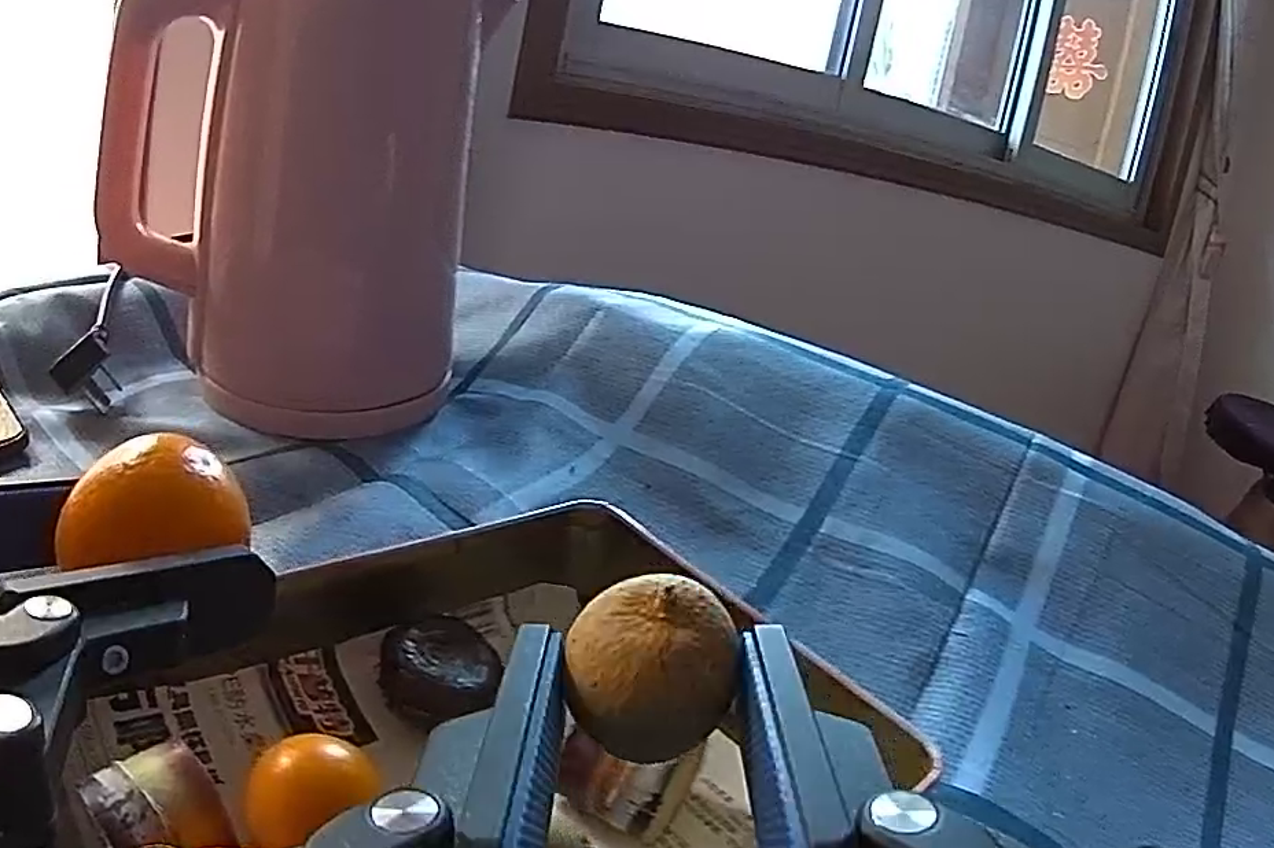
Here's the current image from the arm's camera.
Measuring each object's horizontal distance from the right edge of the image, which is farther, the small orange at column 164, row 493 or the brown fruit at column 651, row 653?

The small orange.

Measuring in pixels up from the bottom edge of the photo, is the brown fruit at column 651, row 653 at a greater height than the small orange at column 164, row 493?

No.

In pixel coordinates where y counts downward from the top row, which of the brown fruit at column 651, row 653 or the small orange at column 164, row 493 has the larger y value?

The brown fruit.

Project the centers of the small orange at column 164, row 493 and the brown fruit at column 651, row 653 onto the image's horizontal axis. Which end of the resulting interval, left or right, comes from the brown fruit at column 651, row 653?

Right.

